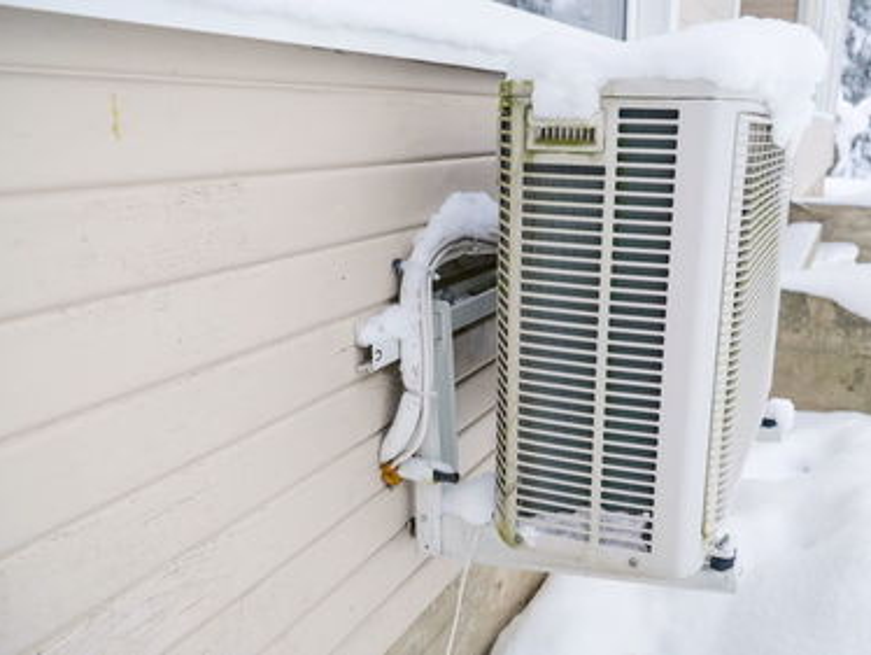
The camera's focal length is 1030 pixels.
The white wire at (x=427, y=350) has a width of 0.02 m.
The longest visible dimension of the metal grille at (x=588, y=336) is 0.48 m.
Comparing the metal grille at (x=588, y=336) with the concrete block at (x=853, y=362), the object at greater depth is the concrete block.
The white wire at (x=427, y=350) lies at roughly 1.28 m from the camera.
